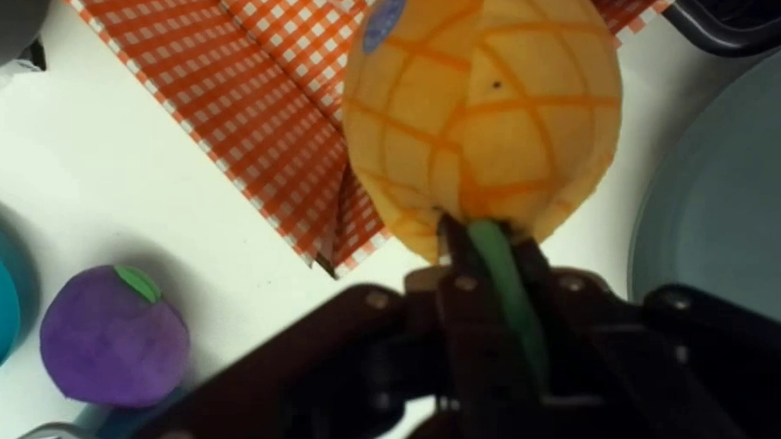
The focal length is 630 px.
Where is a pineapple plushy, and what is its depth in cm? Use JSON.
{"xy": [481, 104], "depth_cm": 14.3}
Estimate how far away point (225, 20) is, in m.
0.33
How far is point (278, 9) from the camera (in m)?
0.34
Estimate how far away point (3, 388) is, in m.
0.41
